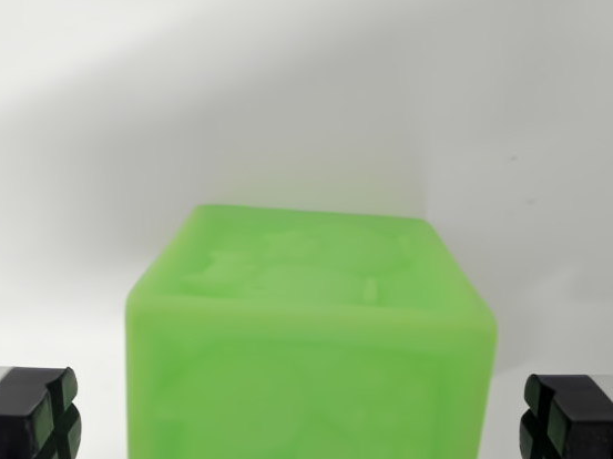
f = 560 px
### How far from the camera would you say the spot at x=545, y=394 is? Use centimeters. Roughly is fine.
10 cm.

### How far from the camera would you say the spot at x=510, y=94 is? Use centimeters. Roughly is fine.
12 cm.

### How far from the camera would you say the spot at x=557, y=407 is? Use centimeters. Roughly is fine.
9 cm.

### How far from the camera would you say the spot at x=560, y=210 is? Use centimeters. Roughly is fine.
13 cm.

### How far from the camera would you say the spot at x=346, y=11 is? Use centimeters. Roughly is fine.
12 cm.

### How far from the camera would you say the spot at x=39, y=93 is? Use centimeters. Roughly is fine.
12 cm.

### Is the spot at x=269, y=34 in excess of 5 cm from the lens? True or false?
True.

